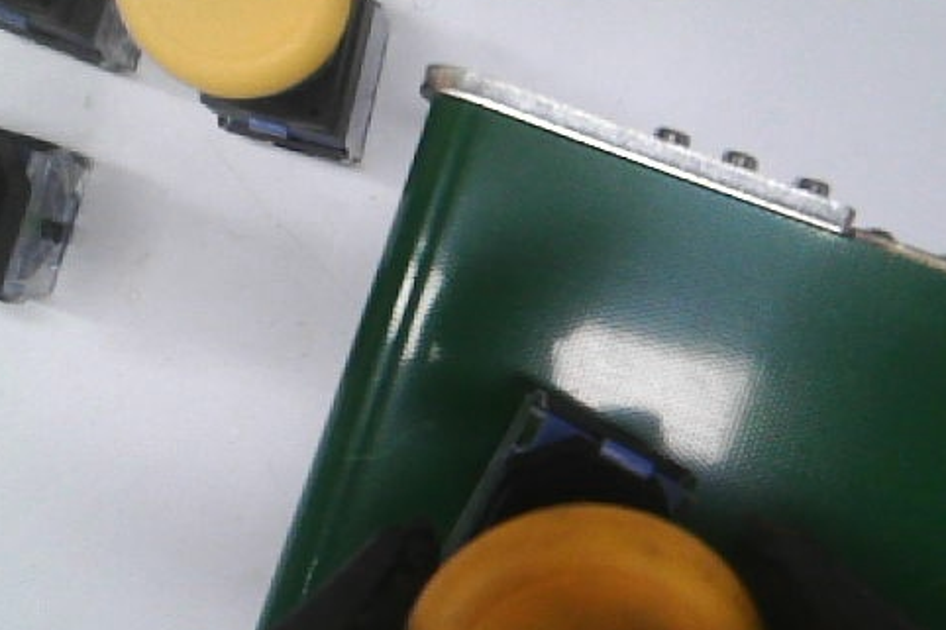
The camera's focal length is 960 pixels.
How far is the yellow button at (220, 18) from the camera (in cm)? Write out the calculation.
Physical span: about 3.6 cm
Edges: (124, 18), (346, 18)
Span in pixels = 346 - 124 = 222 px
Depth = focal length * physical span / span in pixels = 960 * 3.6 / 222 = 15.6 cm
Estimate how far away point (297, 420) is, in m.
0.239
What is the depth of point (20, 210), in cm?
20.8
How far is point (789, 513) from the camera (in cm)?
18.2
